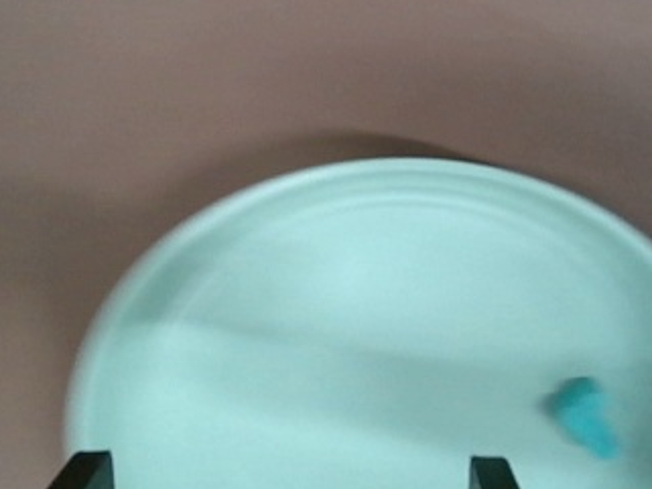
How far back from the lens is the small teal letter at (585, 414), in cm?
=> 24.6cm
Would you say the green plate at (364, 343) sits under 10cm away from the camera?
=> No
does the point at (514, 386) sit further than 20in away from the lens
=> No
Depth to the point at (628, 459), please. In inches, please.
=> 9.9in
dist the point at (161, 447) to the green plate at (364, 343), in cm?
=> 7.5cm
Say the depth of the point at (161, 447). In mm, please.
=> 260mm
